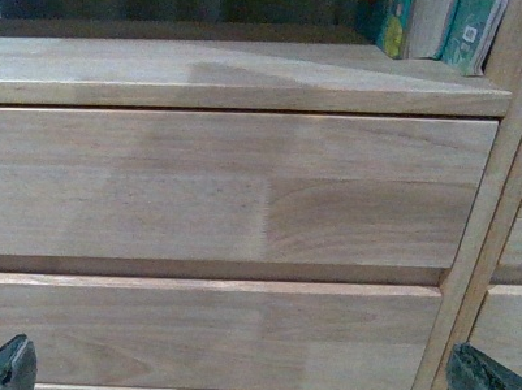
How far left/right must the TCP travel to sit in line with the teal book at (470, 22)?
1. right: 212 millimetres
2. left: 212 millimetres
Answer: 1
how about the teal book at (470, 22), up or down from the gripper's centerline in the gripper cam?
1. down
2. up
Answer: 2
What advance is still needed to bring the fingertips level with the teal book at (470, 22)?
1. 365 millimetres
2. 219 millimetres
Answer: 1
